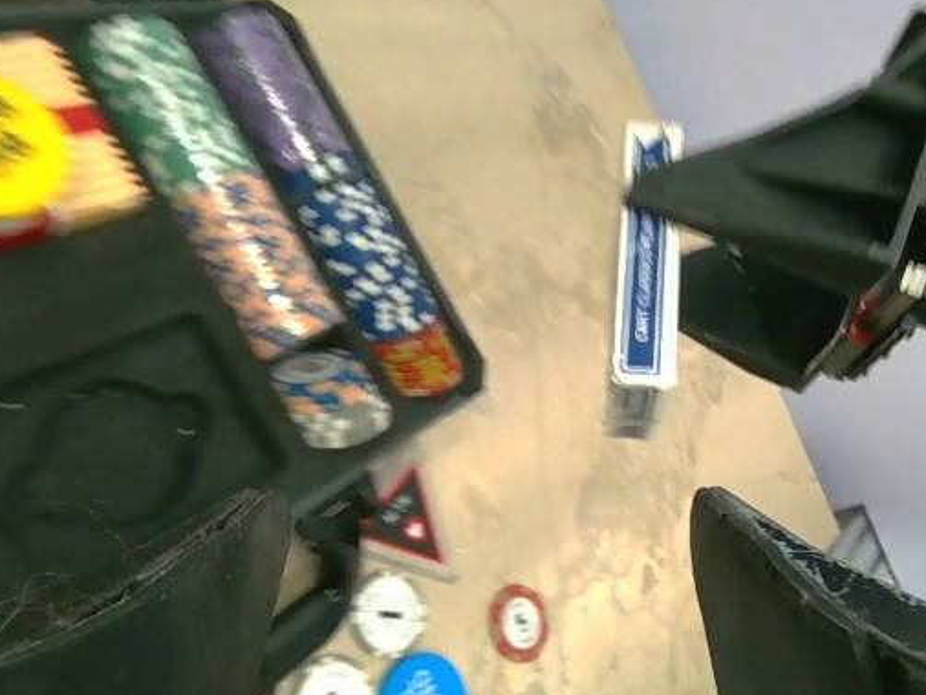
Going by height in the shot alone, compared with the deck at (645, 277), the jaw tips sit lower.
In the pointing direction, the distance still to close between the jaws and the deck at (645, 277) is 10.0 cm.
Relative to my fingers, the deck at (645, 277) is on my right.
